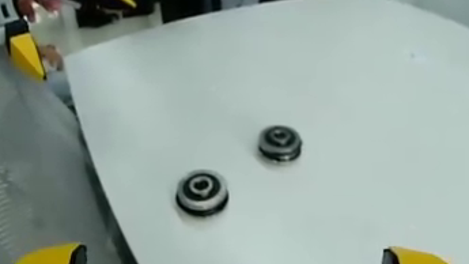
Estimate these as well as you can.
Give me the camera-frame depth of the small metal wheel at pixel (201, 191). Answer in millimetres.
The depth is 225mm.
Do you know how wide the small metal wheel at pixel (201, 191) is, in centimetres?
roughly 4.1cm
